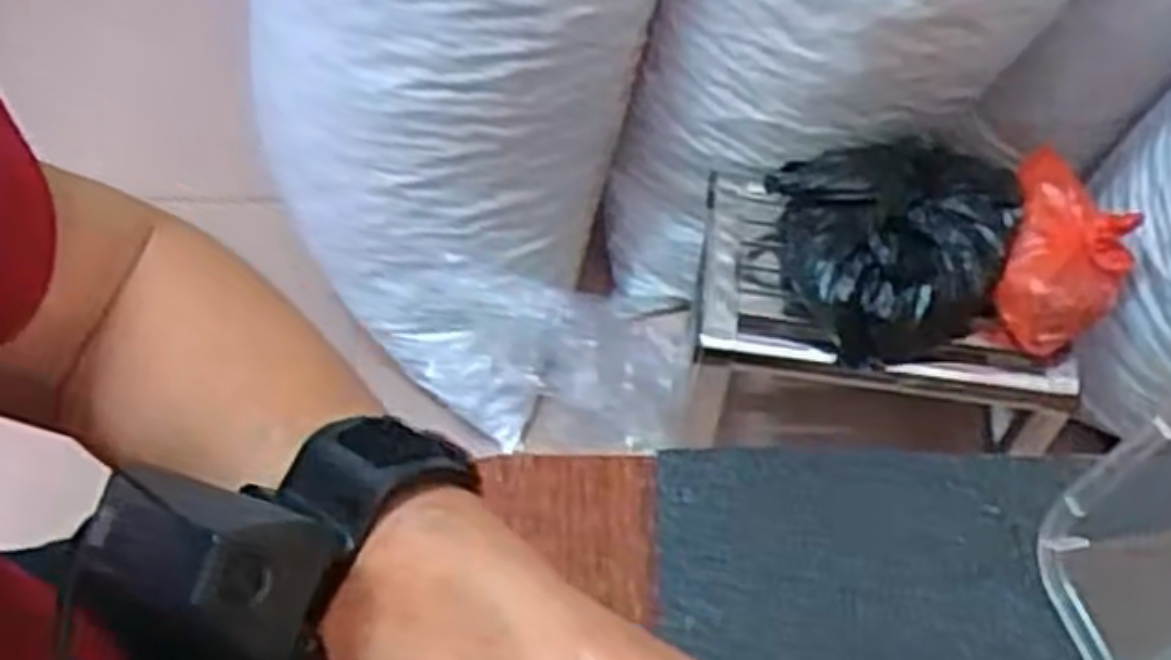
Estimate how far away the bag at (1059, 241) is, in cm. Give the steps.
Edge pixels: (1061, 157), (1026, 355)
Real span ≈ 15.7 cm
Span in pixels = sqrt((1061 - 1026)^2 + (355 - 157)^2) = 201 px
Focal length ≈ 1180 px
Depth = focal length * real span / span in pixels = 1180 * 15.7 / 201 = 92.2 cm
